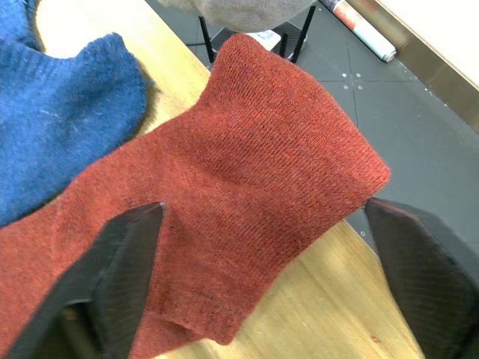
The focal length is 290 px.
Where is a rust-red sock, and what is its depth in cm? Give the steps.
Position in the image: (247, 171)
Edges: (107, 156), (243, 320)
Size in pixels = √((243 − 107)² + (320 − 156)²) = 213 px
True size ≈ 8.6 cm
Distance from the camera = focal length × true size ÷ size in pixels = 290 × 8.6 ÷ 213 = 11.7 cm
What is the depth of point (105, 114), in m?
0.14
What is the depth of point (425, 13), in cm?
78.6
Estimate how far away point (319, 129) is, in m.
0.11
